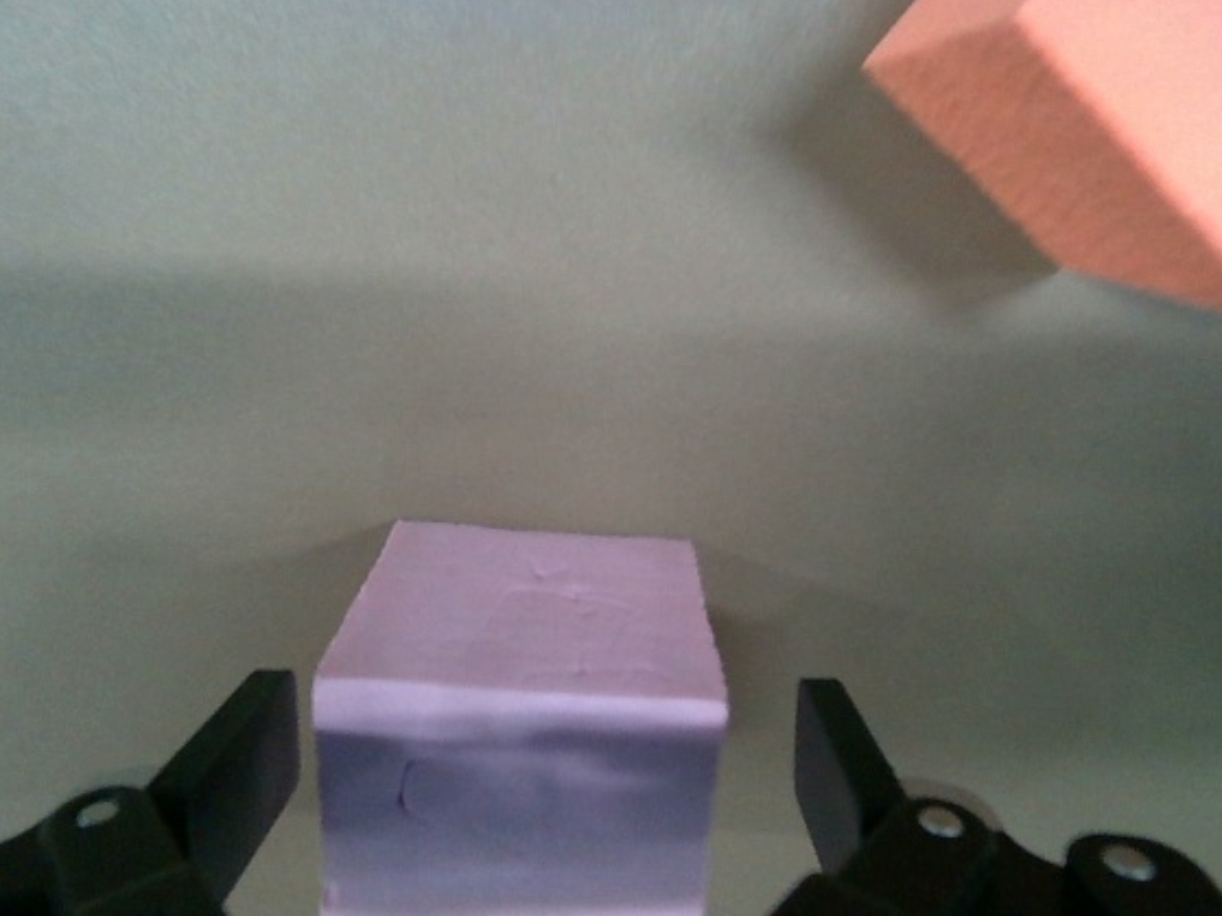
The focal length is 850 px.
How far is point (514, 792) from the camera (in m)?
0.13
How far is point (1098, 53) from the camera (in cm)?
10.0
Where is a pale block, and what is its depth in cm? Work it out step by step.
Position in the image: (523, 720)
Edges: (313, 719), (726, 719)
Size in pixels = 726 − 313 = 413 px
Physical size ≈ 6.2 cm
Distance from the camera = focal length × physical size ÷ size in pixels = 850 × 6.2 ÷ 413 = 12.8 cm
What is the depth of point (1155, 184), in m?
0.11
